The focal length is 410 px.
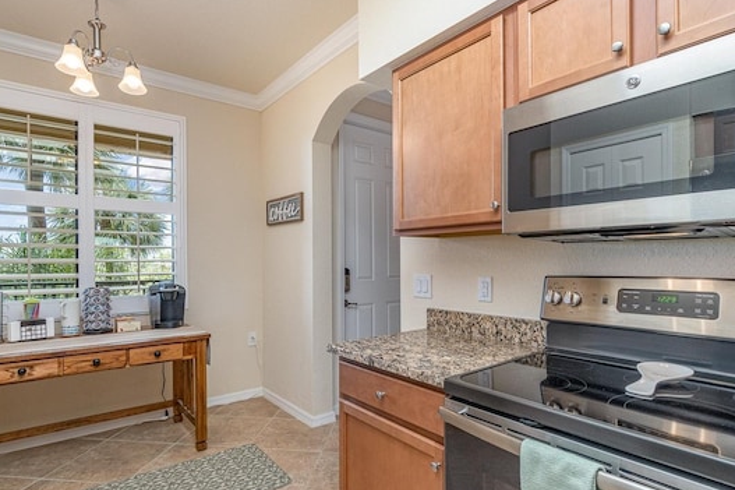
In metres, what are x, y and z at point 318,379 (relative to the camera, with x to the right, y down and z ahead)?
(-0.37, 1.02, 3.04)

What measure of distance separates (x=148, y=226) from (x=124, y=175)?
16.3 inches

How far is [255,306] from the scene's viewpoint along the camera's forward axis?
145 inches

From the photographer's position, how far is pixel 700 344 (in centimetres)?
115

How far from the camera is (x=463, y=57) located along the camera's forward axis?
5.04ft

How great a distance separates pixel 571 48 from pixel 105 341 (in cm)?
279

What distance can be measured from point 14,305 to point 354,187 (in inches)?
98.3

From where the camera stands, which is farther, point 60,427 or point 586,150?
point 60,427

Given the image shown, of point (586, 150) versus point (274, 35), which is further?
point (274, 35)

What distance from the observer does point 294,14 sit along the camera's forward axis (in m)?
2.52

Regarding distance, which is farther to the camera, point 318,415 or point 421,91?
point 318,415

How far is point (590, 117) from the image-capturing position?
1157mm

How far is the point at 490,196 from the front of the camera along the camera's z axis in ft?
4.69

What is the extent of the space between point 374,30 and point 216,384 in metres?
2.96

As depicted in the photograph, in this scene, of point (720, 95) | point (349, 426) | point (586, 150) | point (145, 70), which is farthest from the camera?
point (145, 70)

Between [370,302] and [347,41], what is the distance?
6.41 ft

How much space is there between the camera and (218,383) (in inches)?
135

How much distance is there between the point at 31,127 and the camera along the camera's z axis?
8.96 ft

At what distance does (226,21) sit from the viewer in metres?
2.55

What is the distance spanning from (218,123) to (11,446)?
9.11 ft

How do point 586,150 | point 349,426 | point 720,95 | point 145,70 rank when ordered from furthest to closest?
point 145,70 → point 349,426 → point 586,150 → point 720,95

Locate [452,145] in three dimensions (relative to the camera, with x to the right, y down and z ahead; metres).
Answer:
(0.31, -0.36, 1.55)

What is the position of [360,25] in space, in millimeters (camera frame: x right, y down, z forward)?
(-36, -1013, 1955)
